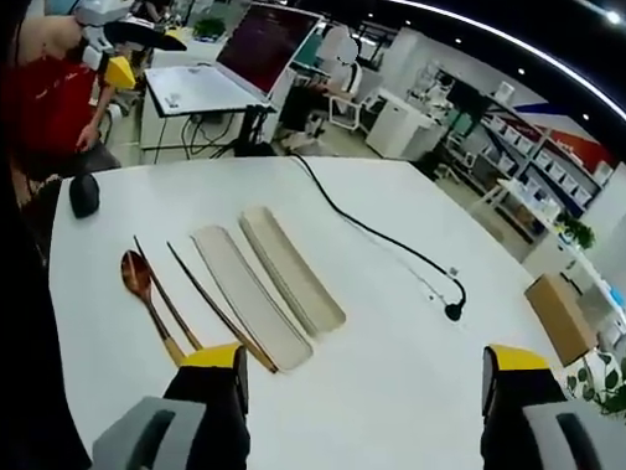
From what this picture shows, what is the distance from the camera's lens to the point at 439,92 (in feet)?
10.784

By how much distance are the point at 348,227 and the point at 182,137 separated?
6.341ft

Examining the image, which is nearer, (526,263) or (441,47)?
(526,263)

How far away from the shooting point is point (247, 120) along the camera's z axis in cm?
74.2

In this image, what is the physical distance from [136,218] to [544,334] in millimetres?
971

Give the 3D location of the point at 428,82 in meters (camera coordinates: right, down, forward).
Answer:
(2.347, -3.333, 4.579)

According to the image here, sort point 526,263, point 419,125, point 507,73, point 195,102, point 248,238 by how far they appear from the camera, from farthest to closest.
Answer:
point 507,73 > point 419,125 > point 526,263 > point 195,102 > point 248,238

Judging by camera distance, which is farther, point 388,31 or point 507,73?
point 388,31

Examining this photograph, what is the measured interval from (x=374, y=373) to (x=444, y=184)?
4233mm

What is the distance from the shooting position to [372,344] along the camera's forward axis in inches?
13.33

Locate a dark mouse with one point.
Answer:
[84, 195]

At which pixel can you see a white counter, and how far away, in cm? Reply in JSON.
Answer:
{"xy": [358, 440], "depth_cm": 22.6}

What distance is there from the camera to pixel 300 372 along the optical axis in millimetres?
277

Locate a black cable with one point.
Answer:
[377, 233]

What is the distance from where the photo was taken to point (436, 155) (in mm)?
3880

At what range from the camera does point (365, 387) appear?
0.931ft

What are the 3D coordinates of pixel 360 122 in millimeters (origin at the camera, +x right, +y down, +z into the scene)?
(660, -1697, 3644)

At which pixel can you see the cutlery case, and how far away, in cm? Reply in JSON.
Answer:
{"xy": [274, 275], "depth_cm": 36.3}

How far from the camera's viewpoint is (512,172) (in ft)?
13.032

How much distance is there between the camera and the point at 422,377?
31.4 centimetres

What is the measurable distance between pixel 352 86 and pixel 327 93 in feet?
0.729

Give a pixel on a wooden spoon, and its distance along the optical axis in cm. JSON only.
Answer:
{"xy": [145, 293], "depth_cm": 26.8}
